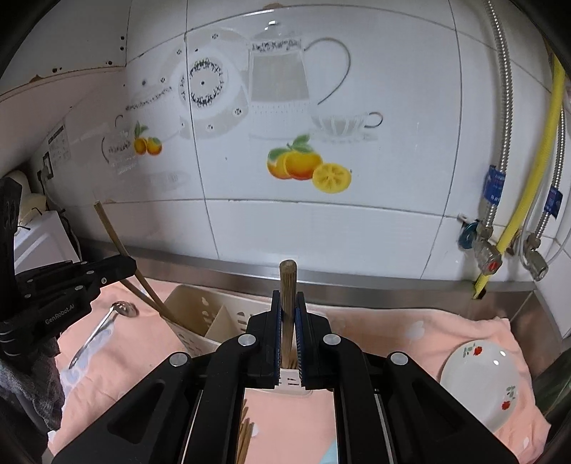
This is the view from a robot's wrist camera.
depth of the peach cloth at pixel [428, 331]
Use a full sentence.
The depth at the peach cloth at pixel [428, 331] is 298 mm.
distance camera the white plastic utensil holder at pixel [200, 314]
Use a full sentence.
Measured from the camera, the white plastic utensil holder at pixel [200, 314] is 294 mm away.
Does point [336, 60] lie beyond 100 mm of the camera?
yes
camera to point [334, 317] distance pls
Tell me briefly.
Point [334, 317] appears at a camera distance of 328 mm.
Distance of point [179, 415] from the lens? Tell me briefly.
The camera's distance to point [179, 415] comes out to 46 mm.
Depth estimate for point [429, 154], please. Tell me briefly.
The depth at point [429, 154] is 198 mm.
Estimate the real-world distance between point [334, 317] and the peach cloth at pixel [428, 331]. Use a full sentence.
distance from point [334, 317] to the peach cloth at pixel [428, 331] is roughly 178 mm
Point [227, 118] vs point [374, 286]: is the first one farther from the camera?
no
